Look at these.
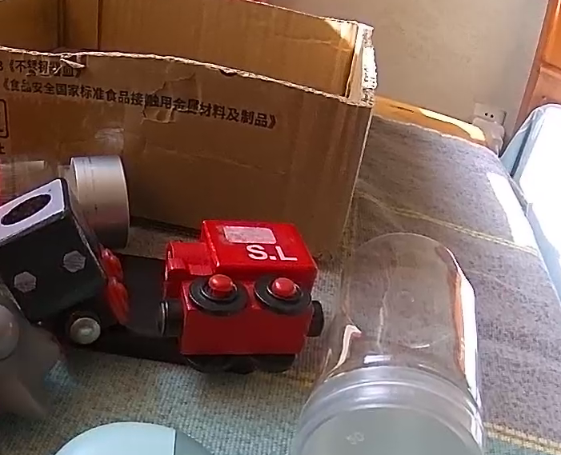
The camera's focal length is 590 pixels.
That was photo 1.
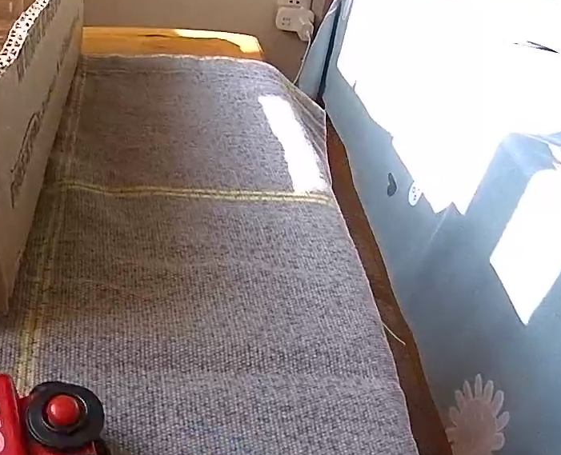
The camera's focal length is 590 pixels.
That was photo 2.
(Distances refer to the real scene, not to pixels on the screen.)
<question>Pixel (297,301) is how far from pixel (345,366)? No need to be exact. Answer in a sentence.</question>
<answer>The distance of pixel (345,366) from pixel (297,301) is about 3 cm.</answer>
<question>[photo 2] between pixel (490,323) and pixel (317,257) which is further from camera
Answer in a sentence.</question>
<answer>Of pixel (490,323) and pixel (317,257), the more distant from the viewpoint is pixel (490,323).</answer>
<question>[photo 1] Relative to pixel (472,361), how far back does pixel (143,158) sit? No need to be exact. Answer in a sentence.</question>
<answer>Relative to the camera, pixel (143,158) is deeper than pixel (472,361) by 8 cm.</answer>
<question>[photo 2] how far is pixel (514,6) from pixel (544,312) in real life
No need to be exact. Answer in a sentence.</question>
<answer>The vector from pixel (544,312) to pixel (514,6) has a length of 83 cm.</answer>
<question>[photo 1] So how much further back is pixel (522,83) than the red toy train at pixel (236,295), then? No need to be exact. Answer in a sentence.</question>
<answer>With the red toy train at pixel (236,295) set to zero depth, pixel (522,83) sits at 126 cm.</answer>
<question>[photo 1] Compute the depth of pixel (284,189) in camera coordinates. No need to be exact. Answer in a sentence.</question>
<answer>Relative to the camera, pixel (284,189) sits at a depth of 25 cm.</answer>
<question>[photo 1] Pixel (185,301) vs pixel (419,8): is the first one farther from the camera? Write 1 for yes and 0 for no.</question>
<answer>0</answer>
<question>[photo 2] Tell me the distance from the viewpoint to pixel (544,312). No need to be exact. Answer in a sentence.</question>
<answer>Judging by eye, pixel (544,312) is 57 cm from the camera.</answer>
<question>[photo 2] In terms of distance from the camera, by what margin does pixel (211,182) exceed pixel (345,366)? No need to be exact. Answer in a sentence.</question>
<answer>From the camera, pixel (211,182) is more distant than pixel (345,366) by 7 cm.</answer>
